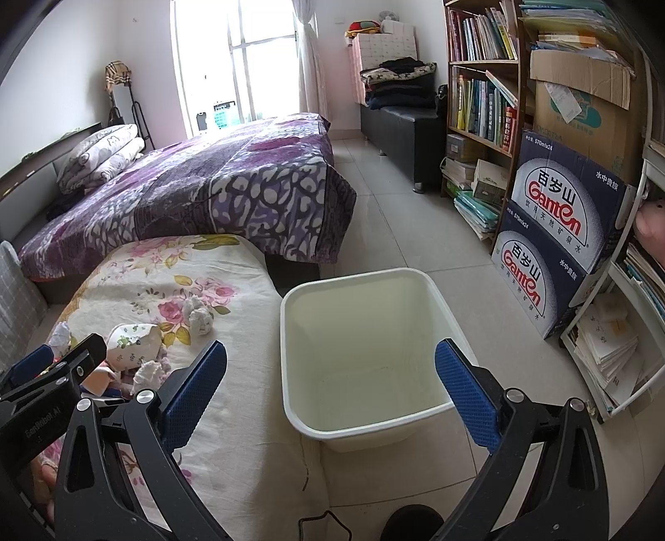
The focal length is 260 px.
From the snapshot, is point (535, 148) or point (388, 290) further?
point (535, 148)

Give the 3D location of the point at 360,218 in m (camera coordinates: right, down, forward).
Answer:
(0.117, -0.220, 1.046)

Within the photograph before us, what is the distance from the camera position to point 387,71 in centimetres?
132.1

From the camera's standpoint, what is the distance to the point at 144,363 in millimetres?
236

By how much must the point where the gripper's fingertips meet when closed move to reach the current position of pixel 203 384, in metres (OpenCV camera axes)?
(-0.050, 0.006, -0.048)

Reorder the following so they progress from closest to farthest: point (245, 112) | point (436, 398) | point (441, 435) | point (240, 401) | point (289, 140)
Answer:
1. point (240, 401)
2. point (436, 398)
3. point (441, 435)
4. point (289, 140)
5. point (245, 112)

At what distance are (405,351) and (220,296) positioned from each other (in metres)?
0.352

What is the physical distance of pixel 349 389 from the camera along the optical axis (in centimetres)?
45.1

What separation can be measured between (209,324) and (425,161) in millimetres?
1125

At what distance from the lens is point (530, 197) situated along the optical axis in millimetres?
539

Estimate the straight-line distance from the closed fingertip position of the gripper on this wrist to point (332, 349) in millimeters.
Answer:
327

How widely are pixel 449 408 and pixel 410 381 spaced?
0.251 metres

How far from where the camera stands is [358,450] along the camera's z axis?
399 mm

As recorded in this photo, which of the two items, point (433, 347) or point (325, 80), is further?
point (325, 80)

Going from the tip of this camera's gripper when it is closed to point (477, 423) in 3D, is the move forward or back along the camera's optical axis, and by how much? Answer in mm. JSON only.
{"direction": "back", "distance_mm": 65}

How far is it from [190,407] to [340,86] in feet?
8.504

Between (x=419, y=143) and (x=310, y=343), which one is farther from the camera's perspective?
(x=419, y=143)

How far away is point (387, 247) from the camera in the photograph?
0.880 meters

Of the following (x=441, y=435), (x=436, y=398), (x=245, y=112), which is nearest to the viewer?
(x=436, y=398)

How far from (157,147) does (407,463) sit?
10.522ft

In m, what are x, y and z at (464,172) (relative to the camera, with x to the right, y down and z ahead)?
(0.541, -0.409, 0.897)

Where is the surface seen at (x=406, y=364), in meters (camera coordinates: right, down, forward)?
(0.147, 0.186, 0.475)

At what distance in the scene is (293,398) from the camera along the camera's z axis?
10.12 inches

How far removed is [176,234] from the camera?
570mm

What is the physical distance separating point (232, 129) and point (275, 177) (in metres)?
1.306

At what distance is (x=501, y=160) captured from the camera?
824 mm

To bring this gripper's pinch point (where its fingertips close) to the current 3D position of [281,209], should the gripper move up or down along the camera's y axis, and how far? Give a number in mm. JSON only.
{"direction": "up", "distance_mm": 173}
